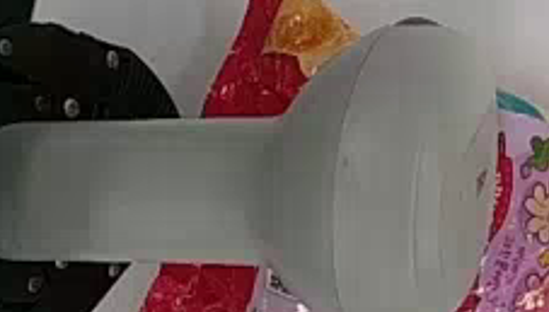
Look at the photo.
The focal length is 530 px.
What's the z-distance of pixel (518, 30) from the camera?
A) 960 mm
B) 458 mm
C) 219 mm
C
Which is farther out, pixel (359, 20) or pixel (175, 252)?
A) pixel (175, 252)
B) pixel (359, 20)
B
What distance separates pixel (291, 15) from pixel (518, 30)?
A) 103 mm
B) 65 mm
A
